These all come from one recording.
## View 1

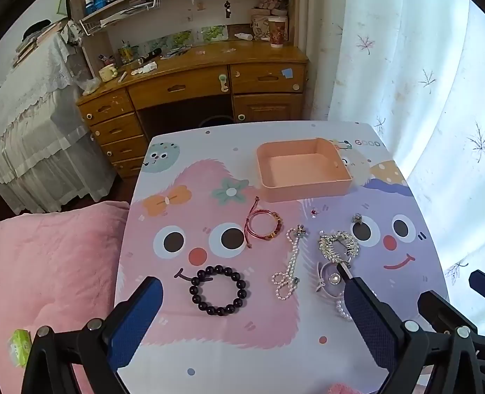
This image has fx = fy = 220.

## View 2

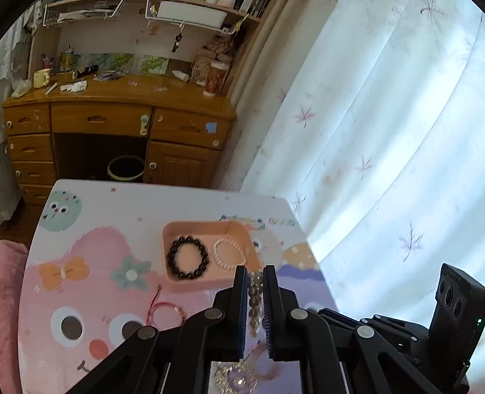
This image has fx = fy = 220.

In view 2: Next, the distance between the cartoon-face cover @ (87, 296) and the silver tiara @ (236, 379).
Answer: 28.2 centimeters
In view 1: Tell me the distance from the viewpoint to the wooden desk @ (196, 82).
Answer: 86.2 centimeters
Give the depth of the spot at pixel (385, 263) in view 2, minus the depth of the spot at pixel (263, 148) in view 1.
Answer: -13.2 centimeters
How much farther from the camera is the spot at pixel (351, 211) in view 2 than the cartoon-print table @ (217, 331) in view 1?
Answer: 17.0 centimeters
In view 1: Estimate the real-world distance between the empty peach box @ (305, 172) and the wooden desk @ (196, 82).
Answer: 70.4 centimeters
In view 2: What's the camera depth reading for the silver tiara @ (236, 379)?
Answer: 25.2 centimeters
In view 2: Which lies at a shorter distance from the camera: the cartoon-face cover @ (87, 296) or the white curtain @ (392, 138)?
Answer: The cartoon-face cover
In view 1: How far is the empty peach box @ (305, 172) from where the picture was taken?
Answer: 45.6 centimeters
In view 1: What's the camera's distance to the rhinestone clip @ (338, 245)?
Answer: 35.3 centimeters
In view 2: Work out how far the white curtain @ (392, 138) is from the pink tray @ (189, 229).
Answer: 47.1 centimeters
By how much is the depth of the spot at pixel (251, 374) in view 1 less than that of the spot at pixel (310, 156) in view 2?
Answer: 34.3 centimeters
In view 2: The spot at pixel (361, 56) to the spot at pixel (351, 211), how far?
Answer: 39.0 centimeters
